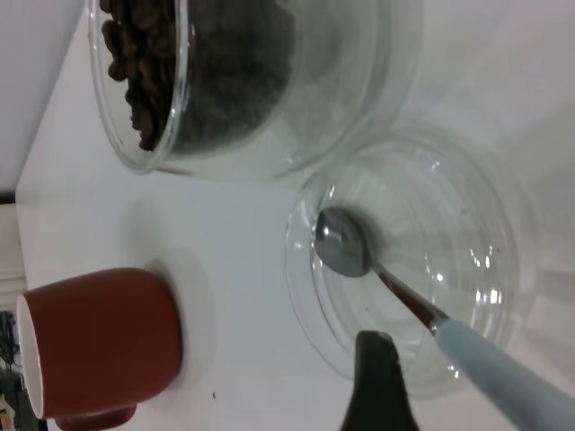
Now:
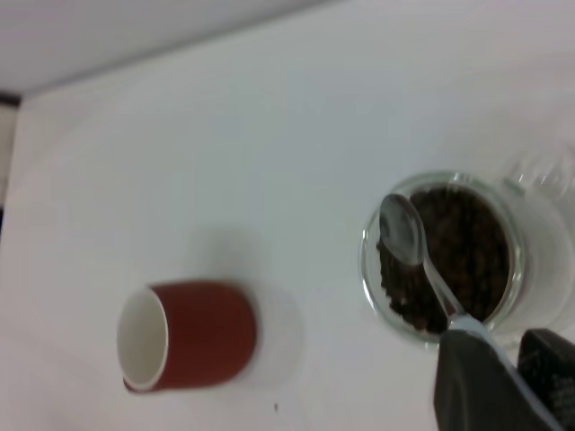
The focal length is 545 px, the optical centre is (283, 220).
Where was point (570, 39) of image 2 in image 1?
out of view
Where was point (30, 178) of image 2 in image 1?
[33, 263]
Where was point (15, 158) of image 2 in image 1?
[24, 252]
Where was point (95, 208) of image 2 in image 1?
[66, 261]
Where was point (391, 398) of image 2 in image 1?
[290, 312]
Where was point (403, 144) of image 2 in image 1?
out of view
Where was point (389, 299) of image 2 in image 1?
[139, 136]
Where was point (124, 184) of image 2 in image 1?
[73, 222]
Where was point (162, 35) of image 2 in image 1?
[44, 50]
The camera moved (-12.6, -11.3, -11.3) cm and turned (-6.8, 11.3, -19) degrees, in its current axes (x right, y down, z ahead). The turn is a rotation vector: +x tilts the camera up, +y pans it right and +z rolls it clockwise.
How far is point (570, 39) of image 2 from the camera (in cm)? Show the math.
Match in image 1: out of view, so can't triangulate
Depth ≈ 30.5 cm
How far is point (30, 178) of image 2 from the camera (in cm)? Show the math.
Match in image 1: (33, 263)
Lens distortion: small
With the camera's turn undone = (33, 263) rotated by (6.8, -11.3, 19) degrees = (-102, 87)
Disparity in x = -102 - 30 = -132 px
Pixels from centre = -102 - 283 = -385 px
Depth = (focal length × move right - pixels from centre × move ahead) / disparity = (545 × (-12.6) - (-385) × (-11.3)) / (-132) = (-6867 - 4350.5) / (-132) = -11217.5 / (-132) = 85.0 cm
